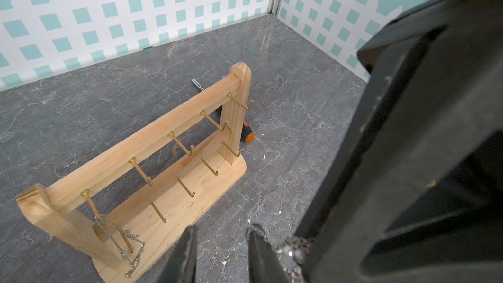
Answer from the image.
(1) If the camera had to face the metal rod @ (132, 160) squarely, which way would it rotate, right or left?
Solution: left
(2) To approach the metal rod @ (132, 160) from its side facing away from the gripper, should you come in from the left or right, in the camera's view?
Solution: left
